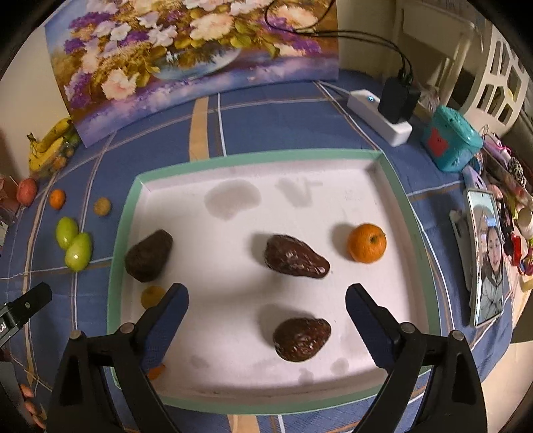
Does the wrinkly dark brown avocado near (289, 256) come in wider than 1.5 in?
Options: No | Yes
No

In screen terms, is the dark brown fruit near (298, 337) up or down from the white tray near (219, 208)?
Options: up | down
down

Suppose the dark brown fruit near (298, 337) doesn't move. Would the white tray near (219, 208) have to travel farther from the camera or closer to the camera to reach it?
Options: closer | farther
closer

